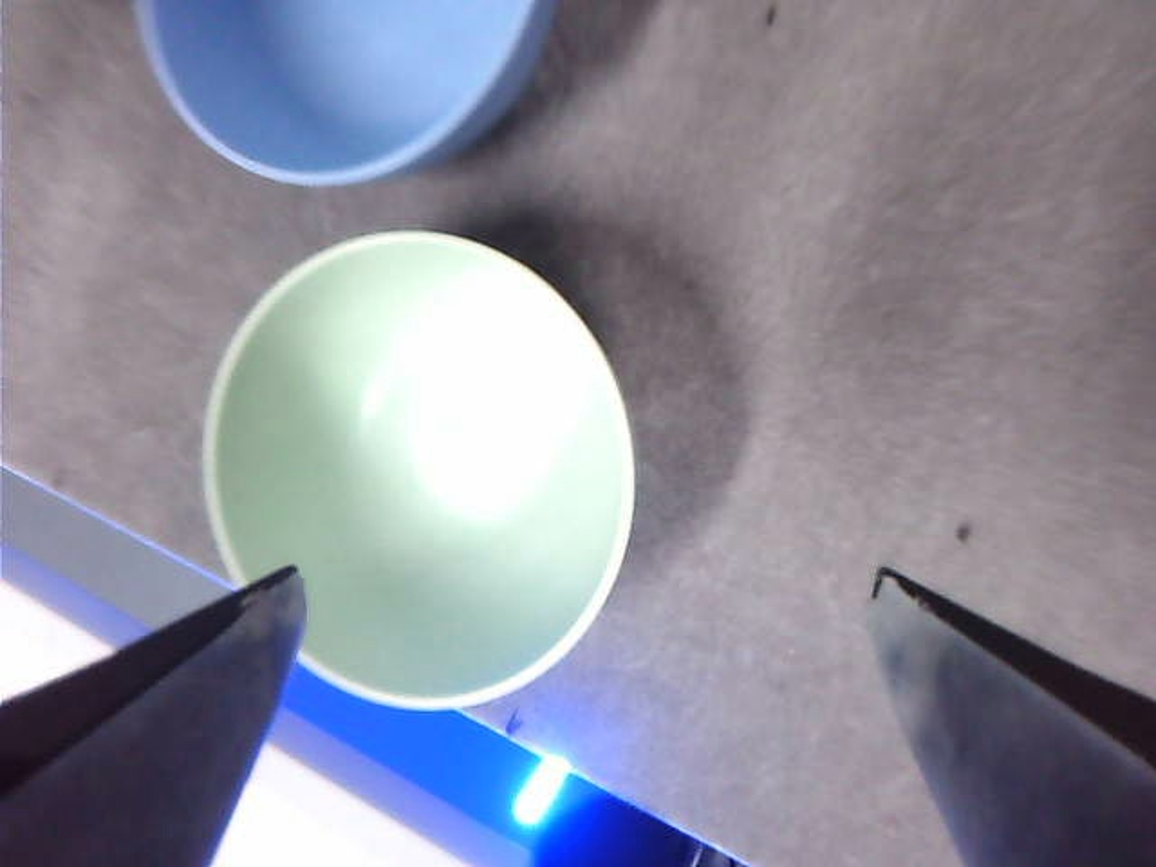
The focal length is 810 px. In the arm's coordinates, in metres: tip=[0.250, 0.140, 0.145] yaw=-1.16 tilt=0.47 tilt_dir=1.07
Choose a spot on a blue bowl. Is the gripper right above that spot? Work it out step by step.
Blue bowl: at (335, 82)
Going straight down, the gripper lands at: (711, 511)
Offset right in the image: about -0.133 m
Offset up in the image: about 0.146 m
Image right, in the arm's axes = (cos(yaw), sin(yaw)) = (cos(-1.16), sin(-1.16)) = (0.399, -0.917)
Image up, in the arm's axes = (-sin(yaw), cos(yaw)) = (0.917, 0.399)
Move = offset right * image right + offset up * image up = -0.133 * (0.399, -0.917) + 0.146 * (0.917, 0.399) = (0.081, 0.180) m
Goal = tip + move = (0.250, 0.140) + (0.081, 0.180) = (0.331, 0.320) m
Distance to move = sqrt(0.081^2 + 0.180^2) = 0.197 m
Lined up (within 0.02 m)? 0.197 >= 0.02, so no
